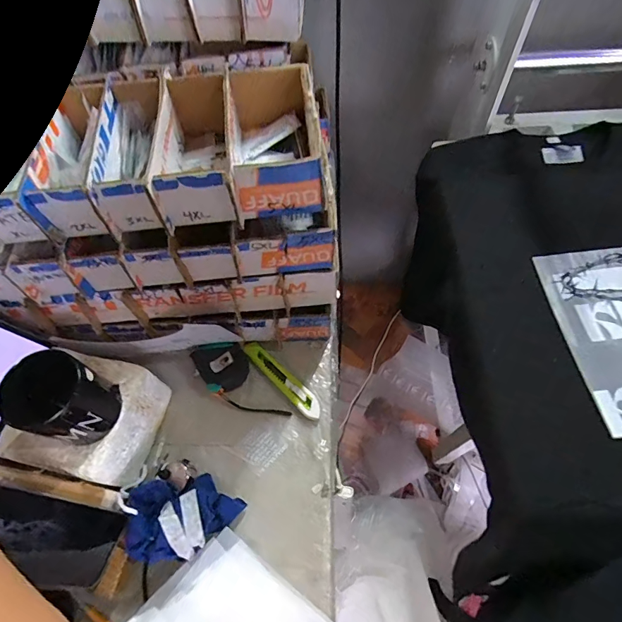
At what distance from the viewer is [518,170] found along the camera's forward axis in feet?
2.21

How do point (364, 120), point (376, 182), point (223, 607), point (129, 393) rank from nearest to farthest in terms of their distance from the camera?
point (223, 607)
point (129, 393)
point (364, 120)
point (376, 182)

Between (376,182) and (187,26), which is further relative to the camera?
(376,182)

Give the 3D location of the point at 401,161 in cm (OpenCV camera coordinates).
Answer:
(27.4, -45.3, 120.2)

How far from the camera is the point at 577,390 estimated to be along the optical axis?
0.46 metres

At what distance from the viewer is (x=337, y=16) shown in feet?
2.29

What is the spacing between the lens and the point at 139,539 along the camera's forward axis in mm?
477

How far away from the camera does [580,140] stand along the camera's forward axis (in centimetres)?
64.9

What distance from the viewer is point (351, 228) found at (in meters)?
1.41

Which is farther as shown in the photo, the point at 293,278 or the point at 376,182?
the point at 376,182

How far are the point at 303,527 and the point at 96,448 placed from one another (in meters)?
0.28

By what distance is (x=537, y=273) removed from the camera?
0.53 metres

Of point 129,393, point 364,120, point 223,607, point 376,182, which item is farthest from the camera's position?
point 376,182

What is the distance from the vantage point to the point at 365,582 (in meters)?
0.70

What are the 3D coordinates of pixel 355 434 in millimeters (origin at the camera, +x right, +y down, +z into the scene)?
(151, 415, 1341)

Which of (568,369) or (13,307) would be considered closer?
(568,369)

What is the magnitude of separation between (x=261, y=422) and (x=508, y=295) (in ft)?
1.28

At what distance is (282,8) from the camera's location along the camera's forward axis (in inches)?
17.55

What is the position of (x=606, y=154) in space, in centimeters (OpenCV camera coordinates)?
(47.4, -25.1, 63.7)

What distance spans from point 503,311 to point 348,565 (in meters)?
0.52

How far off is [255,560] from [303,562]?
64mm

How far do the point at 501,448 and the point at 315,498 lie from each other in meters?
0.25

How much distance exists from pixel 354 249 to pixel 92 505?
1.16 m
